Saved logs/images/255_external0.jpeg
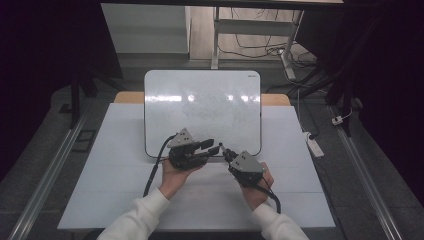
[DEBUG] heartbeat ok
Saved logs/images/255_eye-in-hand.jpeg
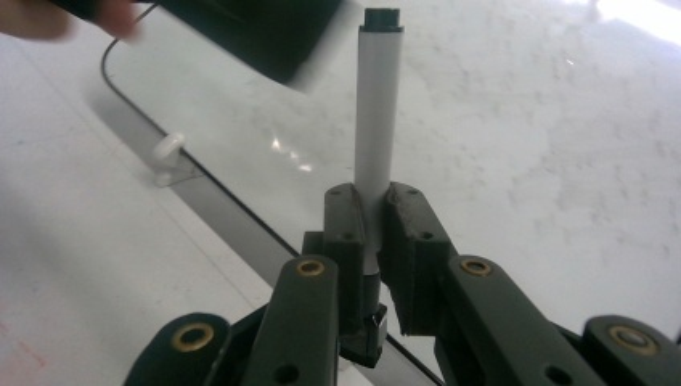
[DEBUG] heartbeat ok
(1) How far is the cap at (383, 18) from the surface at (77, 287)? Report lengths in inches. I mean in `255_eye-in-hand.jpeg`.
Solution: 7.7
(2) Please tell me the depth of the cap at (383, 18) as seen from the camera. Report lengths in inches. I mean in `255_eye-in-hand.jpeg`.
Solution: 3.1
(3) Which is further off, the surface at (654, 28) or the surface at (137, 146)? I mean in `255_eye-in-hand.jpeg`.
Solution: surface at (137, 146)
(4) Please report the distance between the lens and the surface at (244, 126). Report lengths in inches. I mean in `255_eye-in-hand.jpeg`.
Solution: 9.1
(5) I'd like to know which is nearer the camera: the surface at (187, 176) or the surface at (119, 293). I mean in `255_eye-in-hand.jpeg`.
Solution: surface at (119, 293)
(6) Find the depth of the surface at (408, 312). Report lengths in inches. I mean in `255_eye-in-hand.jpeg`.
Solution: 3.1
